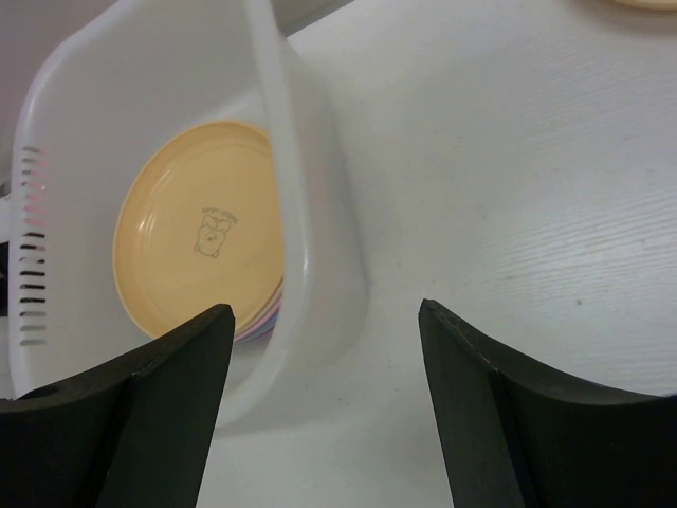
- Can you tell if pixel (454, 215) is more than 71 cm away from the camera? (yes/no)
- No.
- Can you tell if the yellow plate at (189, 243) is more than 20 cm away from the camera? (yes/no)
- Yes.
- Can you tell if pixel (525, 233) is more than 60 cm away from the camera? (yes/no)
- No.
- Can you tell if pixel (552, 346) is more than 60 cm away from the camera? (yes/no)
- No.
- Can you tell if pixel (410, 221) is more than 70 cm away from the camera? (yes/no)
- No.
- Can you tell if pixel (559, 183) is more than 20 cm away from the camera? (yes/no)
- Yes.
- What's the distance to pixel (116, 380) from the camera position?
- Approximately 8.0 cm.
